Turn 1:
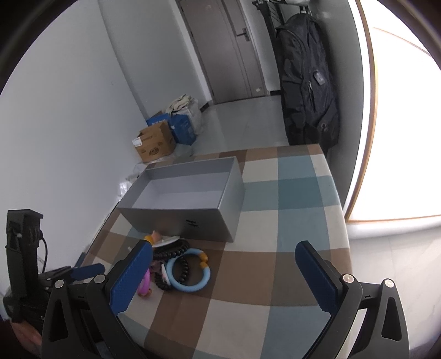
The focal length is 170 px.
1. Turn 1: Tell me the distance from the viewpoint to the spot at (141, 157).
1175 mm
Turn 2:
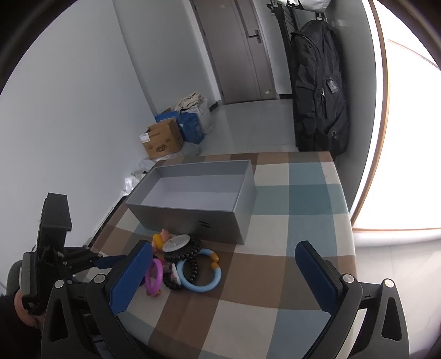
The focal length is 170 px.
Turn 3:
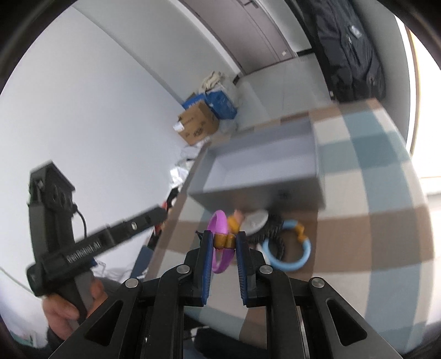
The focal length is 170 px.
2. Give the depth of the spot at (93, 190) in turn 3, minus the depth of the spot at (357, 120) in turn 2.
469 mm
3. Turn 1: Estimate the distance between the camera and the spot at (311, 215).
198 mm
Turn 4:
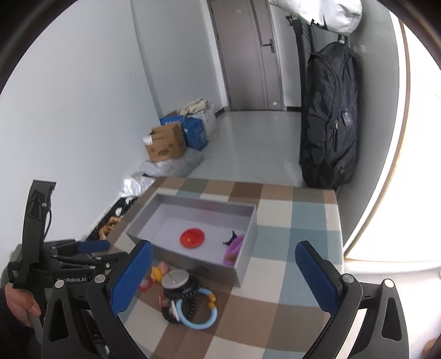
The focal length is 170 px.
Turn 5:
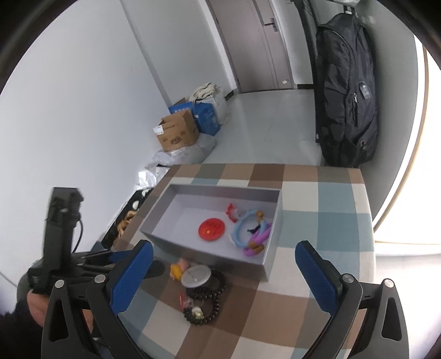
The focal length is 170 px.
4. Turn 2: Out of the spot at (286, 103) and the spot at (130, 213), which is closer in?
the spot at (130, 213)
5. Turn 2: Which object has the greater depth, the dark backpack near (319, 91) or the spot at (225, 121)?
the spot at (225, 121)
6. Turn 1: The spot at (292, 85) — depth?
354 mm
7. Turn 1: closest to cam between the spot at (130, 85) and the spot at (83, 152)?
the spot at (83, 152)
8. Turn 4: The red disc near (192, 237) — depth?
273 mm
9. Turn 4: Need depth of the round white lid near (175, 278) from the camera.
209 mm
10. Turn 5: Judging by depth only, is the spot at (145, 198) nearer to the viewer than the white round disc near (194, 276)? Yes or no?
no
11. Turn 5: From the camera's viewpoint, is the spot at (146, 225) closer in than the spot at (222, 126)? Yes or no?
yes
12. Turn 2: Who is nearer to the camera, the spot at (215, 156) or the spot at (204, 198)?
the spot at (204, 198)
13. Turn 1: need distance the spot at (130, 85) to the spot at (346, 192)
1604 mm
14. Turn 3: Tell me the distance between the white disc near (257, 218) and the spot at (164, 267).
194 mm
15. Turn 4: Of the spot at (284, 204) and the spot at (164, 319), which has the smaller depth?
the spot at (164, 319)
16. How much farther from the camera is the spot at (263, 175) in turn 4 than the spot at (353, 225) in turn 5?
902 mm
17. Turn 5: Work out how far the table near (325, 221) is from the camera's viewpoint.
210 mm
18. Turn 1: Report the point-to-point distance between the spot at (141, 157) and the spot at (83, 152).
473 mm
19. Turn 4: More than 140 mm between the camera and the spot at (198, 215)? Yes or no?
yes
